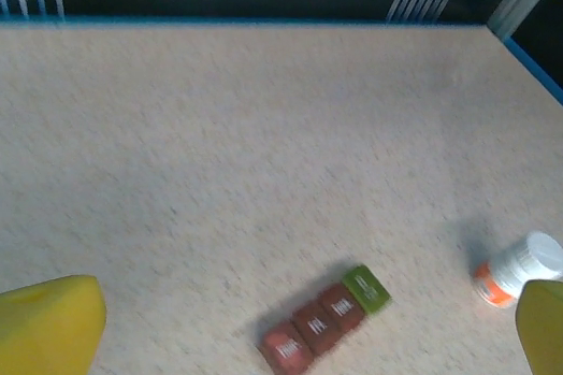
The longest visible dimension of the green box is 39 millimeters.
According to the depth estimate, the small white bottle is 360 millimeters from the camera.
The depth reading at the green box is 358 millimeters.
